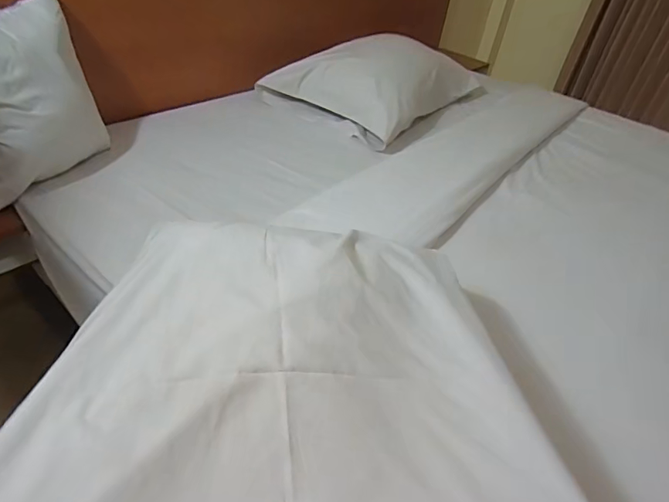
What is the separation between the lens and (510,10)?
242.2cm

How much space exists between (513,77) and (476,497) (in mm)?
2625

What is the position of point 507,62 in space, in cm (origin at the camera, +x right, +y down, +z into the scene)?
(98.4, -107.1, 252.6)

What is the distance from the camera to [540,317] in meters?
0.91

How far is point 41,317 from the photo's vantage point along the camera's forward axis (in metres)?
1.23

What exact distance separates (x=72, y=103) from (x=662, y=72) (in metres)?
2.53

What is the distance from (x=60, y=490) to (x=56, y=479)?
0.42 inches

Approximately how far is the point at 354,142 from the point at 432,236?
0.49m

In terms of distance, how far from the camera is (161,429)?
1.243ft

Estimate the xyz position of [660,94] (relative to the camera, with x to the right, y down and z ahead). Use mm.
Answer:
(1607, -772, 2198)

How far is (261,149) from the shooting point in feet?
3.92

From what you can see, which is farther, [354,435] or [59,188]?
[59,188]

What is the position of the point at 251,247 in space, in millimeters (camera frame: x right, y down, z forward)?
(-108, -5, 577)

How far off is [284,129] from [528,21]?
1.82 meters

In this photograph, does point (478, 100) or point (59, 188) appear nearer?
point (59, 188)

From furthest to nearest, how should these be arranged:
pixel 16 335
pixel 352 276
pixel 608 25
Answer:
pixel 608 25 → pixel 16 335 → pixel 352 276

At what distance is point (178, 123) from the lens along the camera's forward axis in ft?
3.95

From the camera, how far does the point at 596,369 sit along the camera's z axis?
88.9 centimetres

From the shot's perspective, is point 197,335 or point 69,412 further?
point 197,335

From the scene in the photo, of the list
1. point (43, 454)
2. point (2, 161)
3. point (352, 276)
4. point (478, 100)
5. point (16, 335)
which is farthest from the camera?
point (478, 100)

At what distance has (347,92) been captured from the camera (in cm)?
132.1

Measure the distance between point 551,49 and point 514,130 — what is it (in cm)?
129.2

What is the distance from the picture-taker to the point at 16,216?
87.1 centimetres
